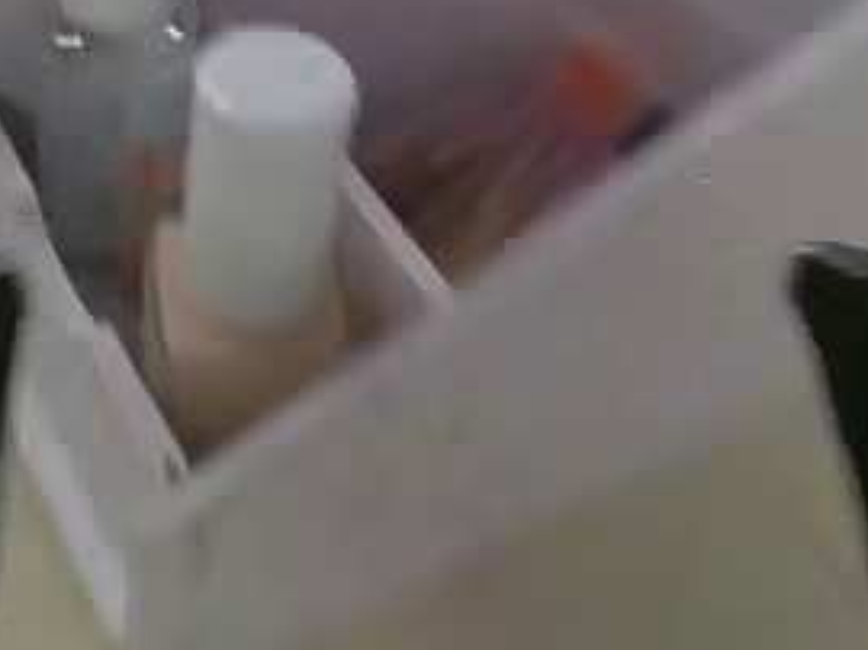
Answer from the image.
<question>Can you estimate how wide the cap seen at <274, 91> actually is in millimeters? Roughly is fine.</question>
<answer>23 mm</answer>
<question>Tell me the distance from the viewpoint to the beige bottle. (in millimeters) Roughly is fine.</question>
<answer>203 mm</answer>
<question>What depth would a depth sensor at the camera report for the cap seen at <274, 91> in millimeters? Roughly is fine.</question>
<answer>184 mm</answer>
